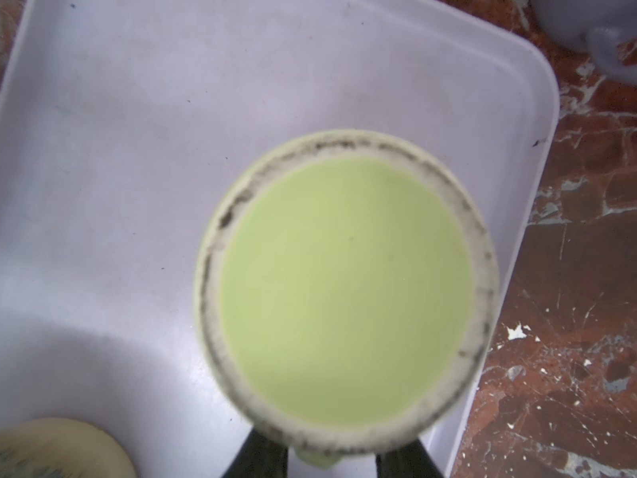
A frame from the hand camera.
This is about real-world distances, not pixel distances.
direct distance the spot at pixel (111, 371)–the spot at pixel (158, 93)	143 mm
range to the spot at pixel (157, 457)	152 mm
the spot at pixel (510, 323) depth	161 mm
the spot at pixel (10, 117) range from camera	137 mm
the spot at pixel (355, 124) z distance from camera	151 mm
